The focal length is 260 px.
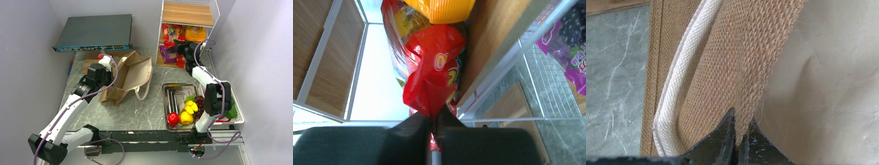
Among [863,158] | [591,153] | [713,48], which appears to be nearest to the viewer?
[713,48]

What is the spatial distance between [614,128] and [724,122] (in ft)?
0.959

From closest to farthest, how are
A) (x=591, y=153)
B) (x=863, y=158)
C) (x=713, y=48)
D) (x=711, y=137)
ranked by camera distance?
(x=711, y=137)
(x=713, y=48)
(x=863, y=158)
(x=591, y=153)

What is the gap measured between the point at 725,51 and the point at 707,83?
0.024 metres

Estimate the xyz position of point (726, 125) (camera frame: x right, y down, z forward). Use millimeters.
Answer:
(-2, 19, 114)

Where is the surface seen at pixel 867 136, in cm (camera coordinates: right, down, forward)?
(11.3, 4.5, 20.8)

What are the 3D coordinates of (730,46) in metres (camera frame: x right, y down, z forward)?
(-0.001, -0.020, 0.147)

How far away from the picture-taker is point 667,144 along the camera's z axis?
0.174 m

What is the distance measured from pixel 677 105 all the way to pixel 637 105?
212 millimetres

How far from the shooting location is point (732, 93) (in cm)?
13.9

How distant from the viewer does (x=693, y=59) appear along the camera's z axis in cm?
17.2

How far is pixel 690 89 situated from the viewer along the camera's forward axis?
0.571 feet

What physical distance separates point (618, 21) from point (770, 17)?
12.48 inches

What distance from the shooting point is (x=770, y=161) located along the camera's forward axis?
0.250 ft

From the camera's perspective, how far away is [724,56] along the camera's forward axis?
0.150 metres

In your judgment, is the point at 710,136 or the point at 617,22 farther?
the point at 617,22

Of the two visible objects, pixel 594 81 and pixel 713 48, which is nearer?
pixel 713 48

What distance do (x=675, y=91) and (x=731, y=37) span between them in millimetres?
56

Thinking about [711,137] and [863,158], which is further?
[863,158]

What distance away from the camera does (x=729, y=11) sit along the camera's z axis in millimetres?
155

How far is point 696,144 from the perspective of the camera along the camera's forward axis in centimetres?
9.3

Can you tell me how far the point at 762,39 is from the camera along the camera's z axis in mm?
127

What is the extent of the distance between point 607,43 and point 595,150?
0.147m
